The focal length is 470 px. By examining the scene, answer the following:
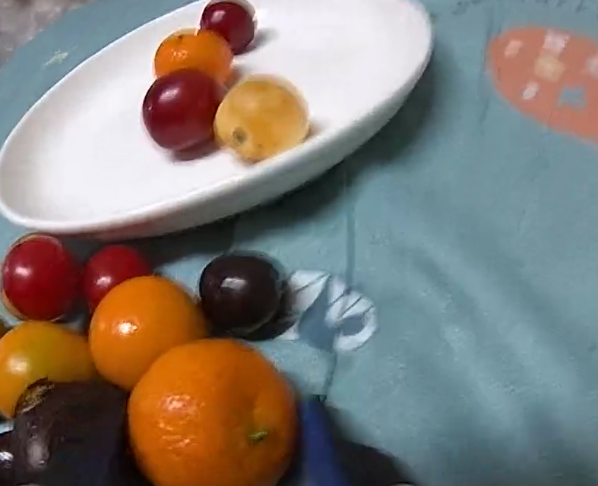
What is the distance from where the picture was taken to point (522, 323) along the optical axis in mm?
124

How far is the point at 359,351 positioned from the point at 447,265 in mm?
40

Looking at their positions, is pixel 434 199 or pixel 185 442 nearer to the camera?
pixel 185 442

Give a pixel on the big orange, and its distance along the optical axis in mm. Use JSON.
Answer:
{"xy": [213, 422], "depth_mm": 95}

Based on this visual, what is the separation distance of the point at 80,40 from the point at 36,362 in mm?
475

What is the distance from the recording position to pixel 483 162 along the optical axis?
0.563 feet

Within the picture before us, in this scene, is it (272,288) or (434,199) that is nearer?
(272,288)

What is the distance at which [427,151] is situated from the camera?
0.183 metres

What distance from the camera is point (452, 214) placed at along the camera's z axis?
15.8 cm

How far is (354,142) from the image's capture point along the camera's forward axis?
17.1cm

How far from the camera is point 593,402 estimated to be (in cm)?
10.2

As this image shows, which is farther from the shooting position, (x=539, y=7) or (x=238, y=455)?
(x=539, y=7)

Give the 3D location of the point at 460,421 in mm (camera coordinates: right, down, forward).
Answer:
(44, 45, 111)

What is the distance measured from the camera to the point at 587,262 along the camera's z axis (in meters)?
0.130

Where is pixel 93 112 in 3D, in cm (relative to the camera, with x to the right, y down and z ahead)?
(-13.9, -9.4, 29.3)

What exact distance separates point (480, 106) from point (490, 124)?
0.58 inches

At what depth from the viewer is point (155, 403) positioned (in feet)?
0.323

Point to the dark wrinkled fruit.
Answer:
(71, 424)

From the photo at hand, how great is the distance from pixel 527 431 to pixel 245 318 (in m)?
0.086
